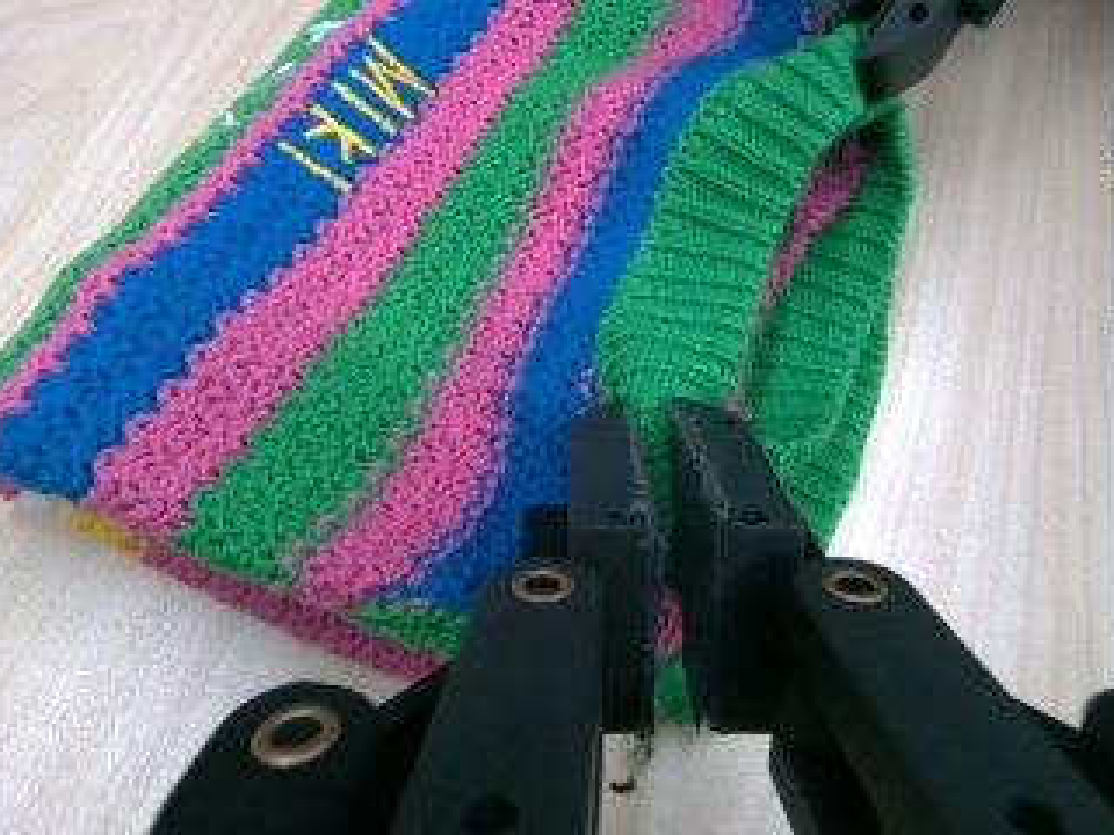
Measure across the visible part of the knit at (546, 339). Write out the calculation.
Actual size ~ 13.3 cm
Edges: (12, 339), (885, 339)
Apparent size = 885 - 12 = 873 px
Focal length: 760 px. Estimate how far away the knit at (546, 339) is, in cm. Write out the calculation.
Distance = focal length * actual size / apparent size = 760 * 13.3 / 873 = 11.6 cm
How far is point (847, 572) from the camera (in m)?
0.07
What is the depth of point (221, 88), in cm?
16.5
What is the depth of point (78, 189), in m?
0.15
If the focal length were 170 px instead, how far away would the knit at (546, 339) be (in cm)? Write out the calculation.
Distance = focal length * actual size / apparent size = 170 * 13.3 / 873 = 2.6 cm
